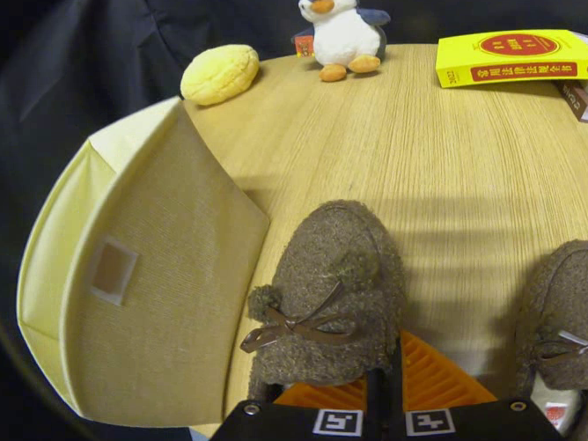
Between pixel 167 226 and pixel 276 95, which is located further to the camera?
pixel 276 95

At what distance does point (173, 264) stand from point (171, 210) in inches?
1.69

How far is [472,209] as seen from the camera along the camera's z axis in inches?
9.33

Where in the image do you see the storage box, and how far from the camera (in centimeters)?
[155,286], 17.9 centimeters

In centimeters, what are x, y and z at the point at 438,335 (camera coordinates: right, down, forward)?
(10.9, 10.8, 19.2)

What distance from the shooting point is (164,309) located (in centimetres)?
18.4

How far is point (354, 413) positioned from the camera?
2.58 inches

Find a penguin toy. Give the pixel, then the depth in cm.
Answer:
[341,30], 38.4 cm

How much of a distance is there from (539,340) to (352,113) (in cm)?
38.4

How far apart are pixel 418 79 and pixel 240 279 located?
1.359 feet

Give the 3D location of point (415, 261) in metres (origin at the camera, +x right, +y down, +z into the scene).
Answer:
(0.106, 0.043, 0.235)

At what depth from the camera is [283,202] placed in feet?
1.101

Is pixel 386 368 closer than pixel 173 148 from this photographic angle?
Yes

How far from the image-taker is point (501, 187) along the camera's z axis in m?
0.234

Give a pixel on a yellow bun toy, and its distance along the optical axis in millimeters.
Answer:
(219, 74), 488 millimeters

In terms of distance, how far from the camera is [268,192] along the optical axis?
0.356 metres

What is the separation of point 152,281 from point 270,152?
0.277 metres

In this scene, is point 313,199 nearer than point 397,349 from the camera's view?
No

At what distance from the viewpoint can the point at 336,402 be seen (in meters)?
0.080

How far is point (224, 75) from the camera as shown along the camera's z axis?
0.490 metres

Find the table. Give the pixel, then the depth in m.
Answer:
[463,171], 0.262 m
